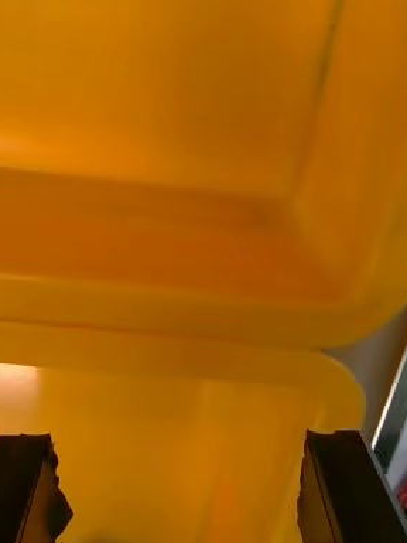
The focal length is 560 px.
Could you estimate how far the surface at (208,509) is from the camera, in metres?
0.299 metres or so.

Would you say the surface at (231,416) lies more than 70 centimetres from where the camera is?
No.

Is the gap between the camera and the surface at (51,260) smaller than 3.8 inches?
No.

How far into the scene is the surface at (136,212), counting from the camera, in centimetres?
Looks like 19.6 centimetres.

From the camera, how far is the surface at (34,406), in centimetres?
25.7 centimetres from the camera.

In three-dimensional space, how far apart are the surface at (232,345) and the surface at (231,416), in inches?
It comes to 4.3 inches.

